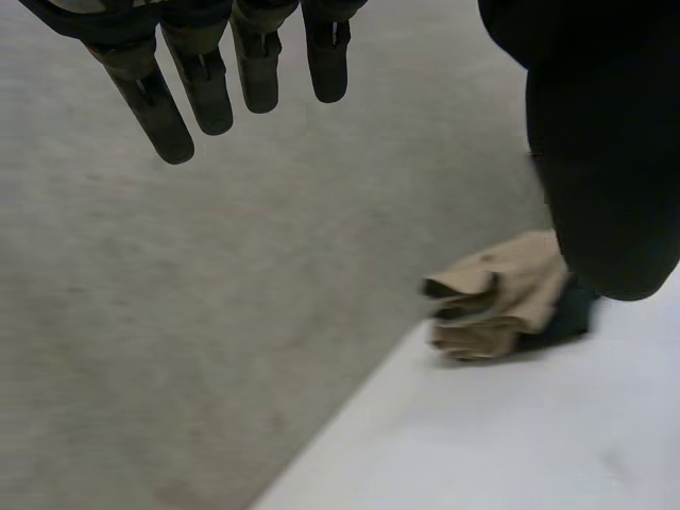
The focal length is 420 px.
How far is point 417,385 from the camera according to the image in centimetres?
69.9

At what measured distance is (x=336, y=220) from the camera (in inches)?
36.90

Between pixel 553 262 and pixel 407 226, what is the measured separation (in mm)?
529

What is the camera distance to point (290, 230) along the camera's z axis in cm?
85.6

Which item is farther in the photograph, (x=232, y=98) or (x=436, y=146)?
(x=436, y=146)

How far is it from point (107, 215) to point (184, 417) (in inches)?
13.28

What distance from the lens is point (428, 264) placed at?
1080 millimetres

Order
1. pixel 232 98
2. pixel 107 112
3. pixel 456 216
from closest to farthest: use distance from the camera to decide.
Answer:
pixel 107 112 < pixel 232 98 < pixel 456 216

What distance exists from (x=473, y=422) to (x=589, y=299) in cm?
22.8

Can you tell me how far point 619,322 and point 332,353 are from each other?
0.490 meters

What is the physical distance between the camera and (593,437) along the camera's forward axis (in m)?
0.391

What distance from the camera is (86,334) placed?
1.940 ft

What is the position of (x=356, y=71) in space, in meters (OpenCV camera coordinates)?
(0.042, -0.511, 1.136)

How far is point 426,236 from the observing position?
1108mm

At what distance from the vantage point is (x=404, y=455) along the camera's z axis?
53.6 cm

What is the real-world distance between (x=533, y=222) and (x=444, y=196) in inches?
19.06

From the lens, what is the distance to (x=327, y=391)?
79.6 centimetres

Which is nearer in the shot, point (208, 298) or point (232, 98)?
point (208, 298)

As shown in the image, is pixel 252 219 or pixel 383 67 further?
pixel 383 67

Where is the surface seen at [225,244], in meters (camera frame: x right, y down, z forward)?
(-0.210, -0.025, 0.761)

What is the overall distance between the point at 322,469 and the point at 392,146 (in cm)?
82.0

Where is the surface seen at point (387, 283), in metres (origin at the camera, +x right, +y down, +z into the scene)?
(0.107, 0.057, 0.973)

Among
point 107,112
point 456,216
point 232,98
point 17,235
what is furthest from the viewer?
point 456,216
